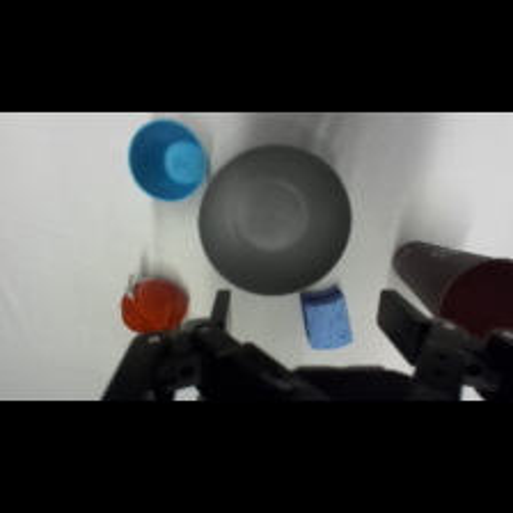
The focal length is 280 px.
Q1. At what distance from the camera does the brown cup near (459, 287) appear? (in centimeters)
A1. roughly 33.6cm

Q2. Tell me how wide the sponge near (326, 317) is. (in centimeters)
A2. roughly 5.6cm

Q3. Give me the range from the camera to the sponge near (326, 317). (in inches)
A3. roughly 14.9in

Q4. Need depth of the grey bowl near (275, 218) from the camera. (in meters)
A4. roughly 0.379m

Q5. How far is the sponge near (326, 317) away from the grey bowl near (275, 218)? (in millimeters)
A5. roughly 152mm

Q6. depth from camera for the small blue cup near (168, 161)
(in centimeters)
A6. roughly 36.2cm

